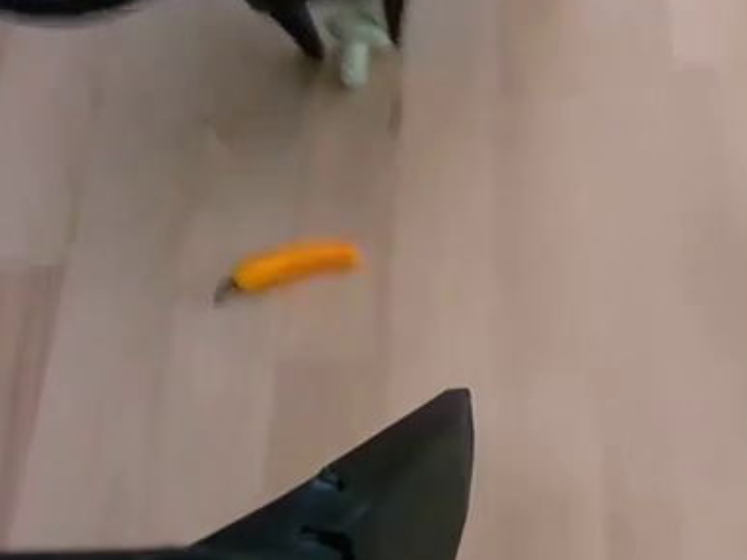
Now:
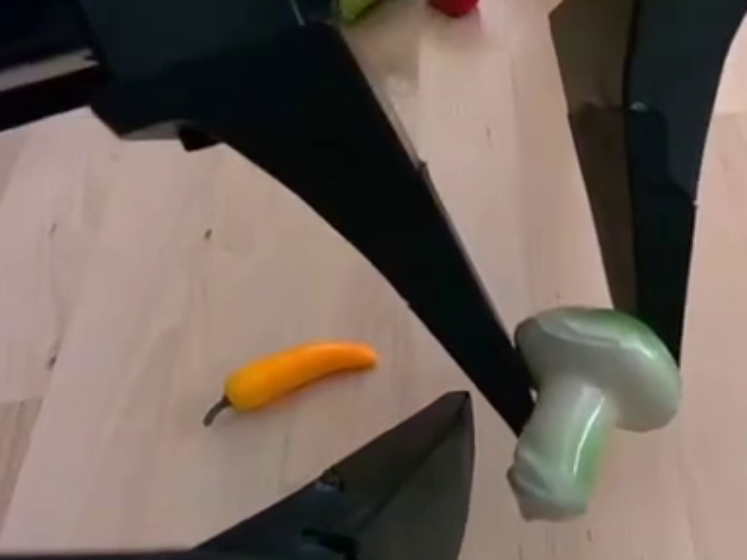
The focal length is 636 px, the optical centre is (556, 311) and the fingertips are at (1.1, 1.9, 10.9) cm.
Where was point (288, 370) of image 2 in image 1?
[286, 266]
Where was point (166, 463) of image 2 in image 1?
[181, 333]
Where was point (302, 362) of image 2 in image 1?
[299, 261]
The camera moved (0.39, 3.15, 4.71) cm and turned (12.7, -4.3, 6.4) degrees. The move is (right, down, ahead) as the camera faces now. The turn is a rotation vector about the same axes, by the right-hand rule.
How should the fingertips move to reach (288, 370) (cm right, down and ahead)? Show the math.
In image 1: (286, 266)
Lens distortion: small
Corrected for the turn = (286, 266) rotated by (-12.7, 4.3, -6.4) degrees = (342, 434)
Parallax in y = 434 - 370 = 64 px
Pixels from centre = 434 - 311 = 123 px
Depth = (focal length * move down - pixels from centre * move ahead) / parallax = (636 * 3.15 - 123 * 4.71) / 64 = (2003.4 - 579.33) / 64 = 1424.07 / 64 = 22.3 cm
Right of the camera = (x - centre x) * depth / focal length = (288 - 556) * 22.3 / 636 = -9.4 cm
Down from the camera = (y - centre y) * depth / focal length = (370 - 311) * 22.3 / 636 = 2.1 cm
From the fingertips = (right, down, depth) - fingertips = (-9.4, 2.1, 22.3) - (1.1, 1.9, 10.9) = (-10.5, 0.2, 11.4) cm
If I closed now, would that point be between the fingertips? no
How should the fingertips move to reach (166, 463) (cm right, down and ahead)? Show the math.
In image 1: (181, 333)
Lens distortion: small
Corrected for the turn = (181, 333) rotated by (-12.7, 4.3, -6.4) degrees = (242, 513)
Parallax in x = 242 - 166 = 76 px
Pixels from centre = 242 - 556 = -314 px
Depth = (focal length * move right - pixels from centre * move ahead) / parallax = (636 * 0.39 - (-314) * 4.71) / 76 = (248.04 - (-1478.94)) / 76 = 1726.98 / 76 = 22.7 cm
Right of the camera: about -14.1 cm
Down from the camera: about 5.5 cm
From the fingertips = (right, down, depth) - fingertips = (-14.1, 5.5, 22.7) - (1.1, 1.9, 10.9) = (-15.2, 3.6, 11.8) cm
If I closed now, would that point be between the fingertips? no
